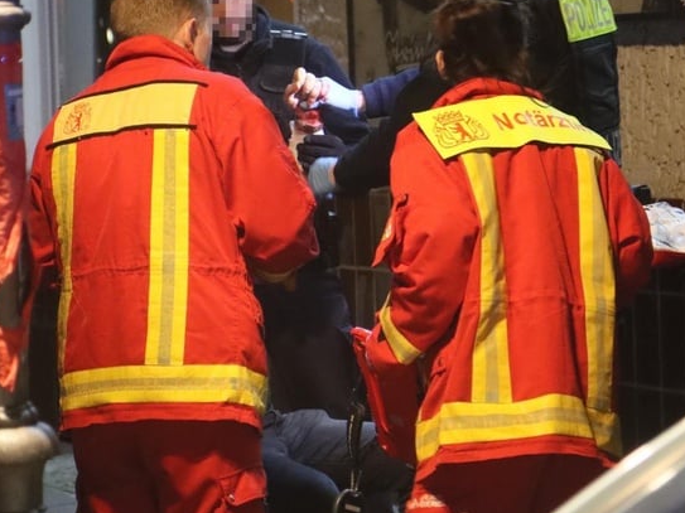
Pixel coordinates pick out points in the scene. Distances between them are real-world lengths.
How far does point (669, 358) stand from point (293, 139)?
4.66 feet

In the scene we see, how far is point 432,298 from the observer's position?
8793mm

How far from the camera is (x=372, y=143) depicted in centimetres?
1088

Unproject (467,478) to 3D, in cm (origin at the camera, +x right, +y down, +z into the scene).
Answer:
(29, 51, 889)

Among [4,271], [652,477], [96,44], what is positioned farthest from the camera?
[96,44]

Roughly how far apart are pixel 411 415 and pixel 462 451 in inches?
21.7

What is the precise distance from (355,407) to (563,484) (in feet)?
5.62

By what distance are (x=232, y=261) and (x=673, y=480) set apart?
17.4ft

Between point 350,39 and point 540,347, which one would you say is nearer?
point 540,347

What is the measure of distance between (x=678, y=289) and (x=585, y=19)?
2.04 metres

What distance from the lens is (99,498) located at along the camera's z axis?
9.55 meters

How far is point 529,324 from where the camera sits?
8764mm

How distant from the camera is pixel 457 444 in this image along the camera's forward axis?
878 cm

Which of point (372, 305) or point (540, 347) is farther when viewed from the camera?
point (372, 305)

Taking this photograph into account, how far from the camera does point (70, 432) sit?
31.8 ft

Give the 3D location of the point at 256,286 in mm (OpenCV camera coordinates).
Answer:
(-279, 99, 12575)

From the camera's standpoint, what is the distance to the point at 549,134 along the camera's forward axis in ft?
29.2

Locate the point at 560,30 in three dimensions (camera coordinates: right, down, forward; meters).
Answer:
(0.59, -0.61, 10.46)

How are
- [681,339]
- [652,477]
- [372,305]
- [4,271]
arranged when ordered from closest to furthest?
[652,477]
[4,271]
[681,339]
[372,305]

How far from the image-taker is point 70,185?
9.57 m

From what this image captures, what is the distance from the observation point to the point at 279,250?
9491 mm

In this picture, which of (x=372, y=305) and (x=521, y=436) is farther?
(x=372, y=305)

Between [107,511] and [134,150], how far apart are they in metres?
0.90
